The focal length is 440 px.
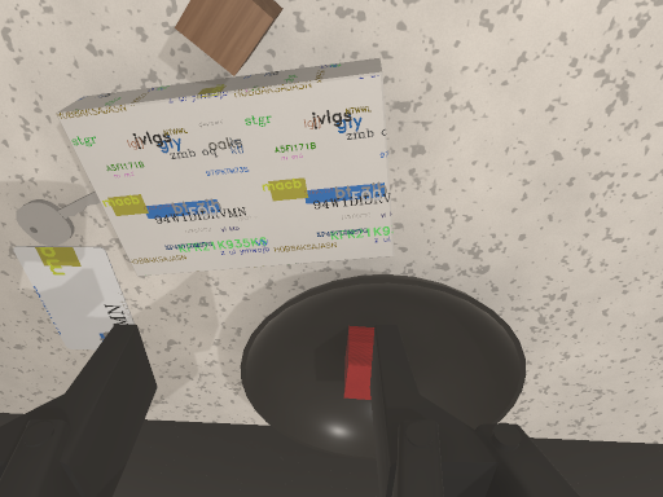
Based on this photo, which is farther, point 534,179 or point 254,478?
point 254,478

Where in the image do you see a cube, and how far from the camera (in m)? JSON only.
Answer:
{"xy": [228, 27], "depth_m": 0.157}

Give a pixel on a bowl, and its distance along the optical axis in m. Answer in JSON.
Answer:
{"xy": [435, 339], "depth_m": 0.275}

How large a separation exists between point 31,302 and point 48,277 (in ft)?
0.095

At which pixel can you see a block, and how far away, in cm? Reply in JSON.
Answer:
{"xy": [359, 363], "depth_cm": 24.9}

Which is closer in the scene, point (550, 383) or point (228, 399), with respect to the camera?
point (550, 383)

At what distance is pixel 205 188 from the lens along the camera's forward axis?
0.197 m

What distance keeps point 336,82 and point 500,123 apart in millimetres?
80

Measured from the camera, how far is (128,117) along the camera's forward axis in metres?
0.180

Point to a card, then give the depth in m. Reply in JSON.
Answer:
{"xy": [77, 291], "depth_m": 0.270}

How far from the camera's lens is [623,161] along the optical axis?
0.206 metres

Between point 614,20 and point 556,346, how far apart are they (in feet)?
0.615

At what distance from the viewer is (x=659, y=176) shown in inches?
8.24

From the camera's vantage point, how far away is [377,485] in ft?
5.601

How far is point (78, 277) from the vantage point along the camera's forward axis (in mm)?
263

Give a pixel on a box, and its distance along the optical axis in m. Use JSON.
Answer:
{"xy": [242, 168], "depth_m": 0.191}

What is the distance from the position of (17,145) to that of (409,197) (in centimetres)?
19.4

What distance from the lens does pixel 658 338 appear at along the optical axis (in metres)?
0.271

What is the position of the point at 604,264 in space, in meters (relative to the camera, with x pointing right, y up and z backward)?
(0.148, -0.009, -0.241)

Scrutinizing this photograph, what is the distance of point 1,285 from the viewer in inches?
10.66

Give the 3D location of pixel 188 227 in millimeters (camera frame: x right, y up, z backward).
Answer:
(-68, 10, -210)

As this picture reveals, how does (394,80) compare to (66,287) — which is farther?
(66,287)

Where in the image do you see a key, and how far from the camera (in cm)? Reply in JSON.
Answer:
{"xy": [52, 219], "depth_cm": 23.6}
